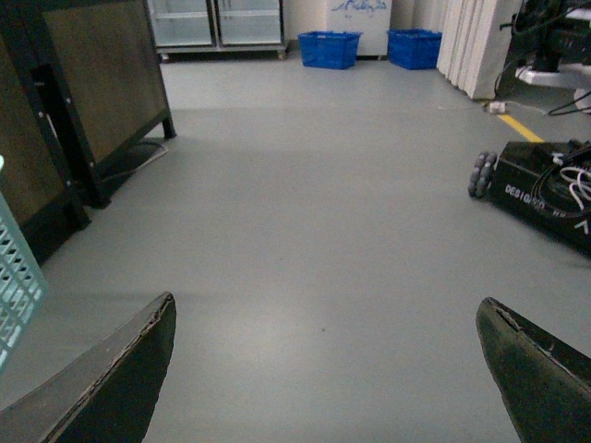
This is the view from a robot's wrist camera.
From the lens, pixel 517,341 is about 82 millimetres away.
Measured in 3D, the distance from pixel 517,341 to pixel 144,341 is 83 millimetres.
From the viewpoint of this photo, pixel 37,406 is 61 millimetres away.
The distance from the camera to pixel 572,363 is 72 millimetres.
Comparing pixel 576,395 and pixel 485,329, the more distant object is pixel 485,329.
